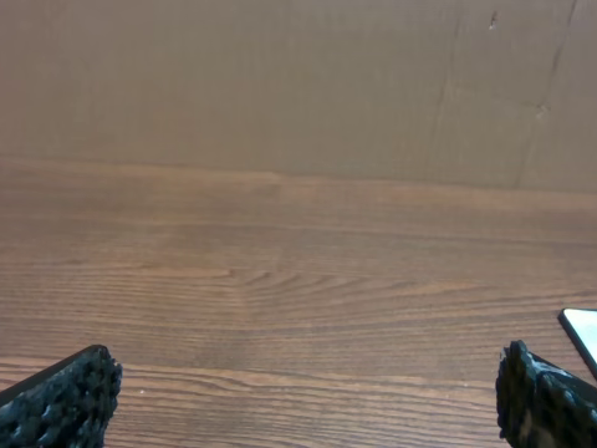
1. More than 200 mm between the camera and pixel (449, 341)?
yes
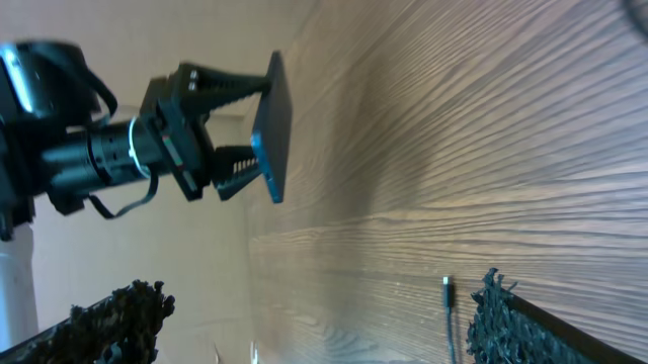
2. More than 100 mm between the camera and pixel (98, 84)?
yes
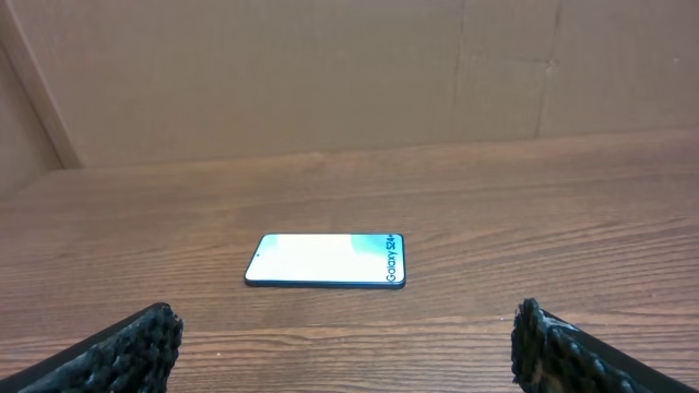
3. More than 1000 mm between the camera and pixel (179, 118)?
no
